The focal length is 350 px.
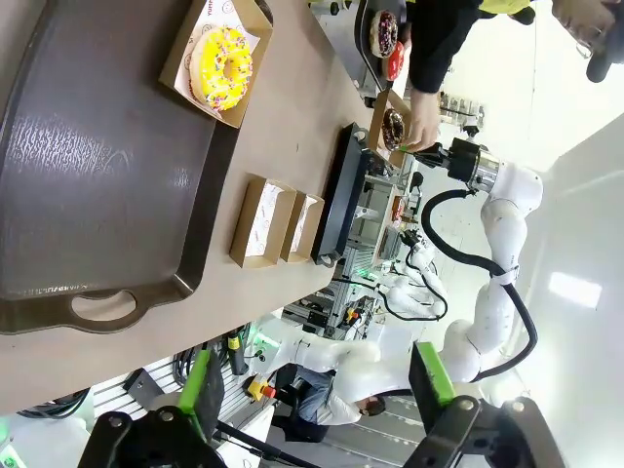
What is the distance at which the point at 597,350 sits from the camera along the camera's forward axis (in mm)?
1743

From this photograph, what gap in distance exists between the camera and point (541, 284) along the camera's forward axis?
3.00 m

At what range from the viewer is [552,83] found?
11.921ft

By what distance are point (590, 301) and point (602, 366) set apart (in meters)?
0.58

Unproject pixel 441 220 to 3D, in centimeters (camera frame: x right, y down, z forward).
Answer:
(181.4, -24.8, 469.0)

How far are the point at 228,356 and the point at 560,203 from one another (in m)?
3.63

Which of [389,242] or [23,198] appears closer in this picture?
[23,198]

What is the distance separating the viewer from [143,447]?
8.1cm

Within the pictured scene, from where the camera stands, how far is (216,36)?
1.019 feet

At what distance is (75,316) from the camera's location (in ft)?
0.86

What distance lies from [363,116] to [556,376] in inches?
100.10

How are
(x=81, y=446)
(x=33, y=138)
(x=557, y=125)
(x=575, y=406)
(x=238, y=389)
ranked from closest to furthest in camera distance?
(x=33, y=138) → (x=81, y=446) → (x=238, y=389) → (x=575, y=406) → (x=557, y=125)

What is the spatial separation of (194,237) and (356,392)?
2.424 ft

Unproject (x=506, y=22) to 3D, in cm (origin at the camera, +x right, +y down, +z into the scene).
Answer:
(269.3, -297.1, 367.5)

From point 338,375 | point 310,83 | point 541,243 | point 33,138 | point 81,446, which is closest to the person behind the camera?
point 33,138

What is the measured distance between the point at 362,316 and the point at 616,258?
2.12 metres

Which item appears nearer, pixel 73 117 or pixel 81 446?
pixel 73 117

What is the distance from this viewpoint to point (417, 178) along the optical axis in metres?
3.50

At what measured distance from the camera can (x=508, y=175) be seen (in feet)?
2.23

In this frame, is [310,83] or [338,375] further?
[338,375]

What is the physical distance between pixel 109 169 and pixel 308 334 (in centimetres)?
90.6

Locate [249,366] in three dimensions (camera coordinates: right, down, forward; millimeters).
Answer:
(-192, 395, 1035)

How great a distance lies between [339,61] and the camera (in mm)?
723
